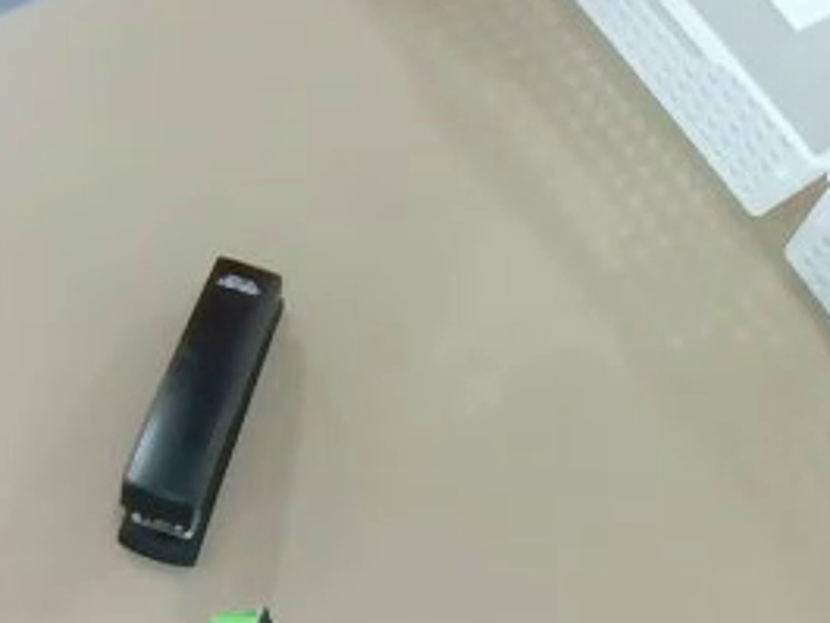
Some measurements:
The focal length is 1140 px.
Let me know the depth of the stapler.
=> 40.1 cm
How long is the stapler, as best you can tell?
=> 12.0 cm
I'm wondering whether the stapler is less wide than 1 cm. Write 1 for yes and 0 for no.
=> 0
